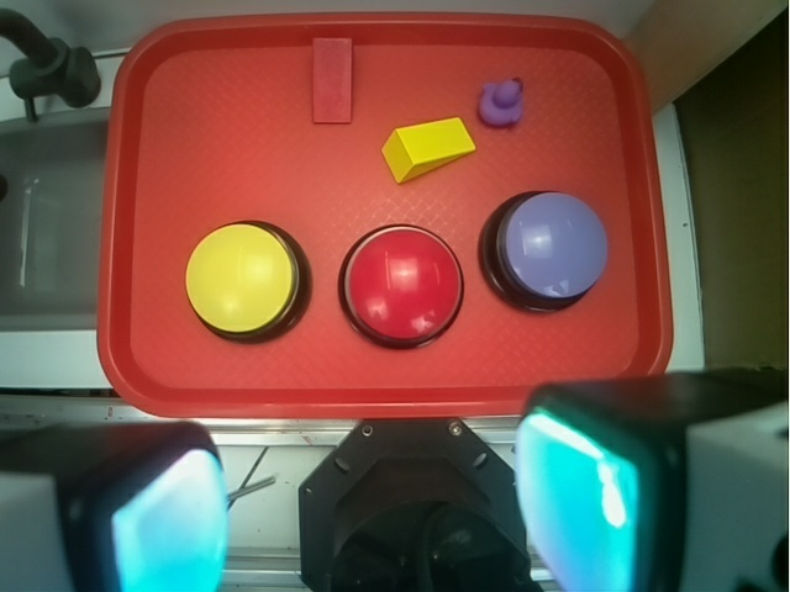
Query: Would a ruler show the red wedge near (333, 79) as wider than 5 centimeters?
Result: No.
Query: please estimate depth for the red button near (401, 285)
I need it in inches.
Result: ~10.3 inches.
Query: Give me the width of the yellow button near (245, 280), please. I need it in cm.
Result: ~7.1 centimeters.
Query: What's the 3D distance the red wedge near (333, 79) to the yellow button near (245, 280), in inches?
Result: ~6.6 inches.
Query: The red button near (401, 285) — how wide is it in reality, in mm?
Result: ~80 millimeters.
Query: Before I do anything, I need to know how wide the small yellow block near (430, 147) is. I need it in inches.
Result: ~1.3 inches.
